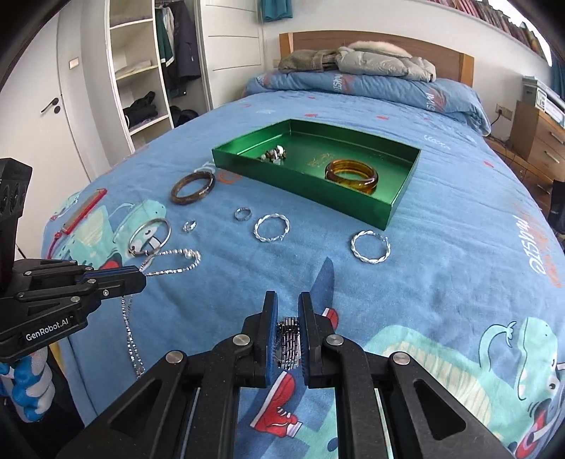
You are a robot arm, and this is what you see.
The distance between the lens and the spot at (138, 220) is 27.9 cm.
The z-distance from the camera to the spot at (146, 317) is 17.2 cm.
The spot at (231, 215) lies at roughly 25.7 cm from the camera.
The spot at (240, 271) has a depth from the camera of 19.9 cm.
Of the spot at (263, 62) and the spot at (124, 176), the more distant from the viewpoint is the spot at (263, 62).
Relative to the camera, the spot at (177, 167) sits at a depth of 38.6 cm.
